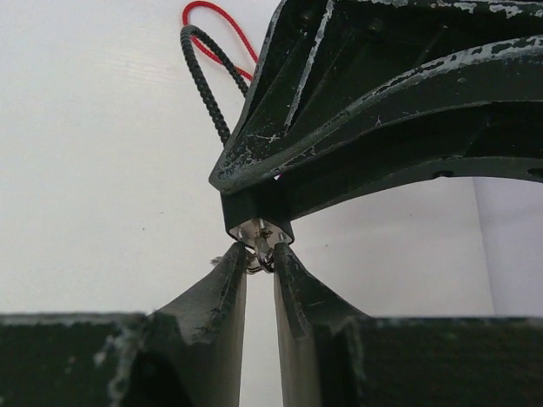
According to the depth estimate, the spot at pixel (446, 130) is 14.6 centimetres from the camera.
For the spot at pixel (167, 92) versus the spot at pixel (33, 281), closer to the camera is the spot at pixel (33, 281).
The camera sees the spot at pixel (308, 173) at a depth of 17.0 centimetres.
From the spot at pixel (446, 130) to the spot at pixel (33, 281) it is 30.4 centimetres.
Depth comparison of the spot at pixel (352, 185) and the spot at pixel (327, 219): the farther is the spot at pixel (327, 219).
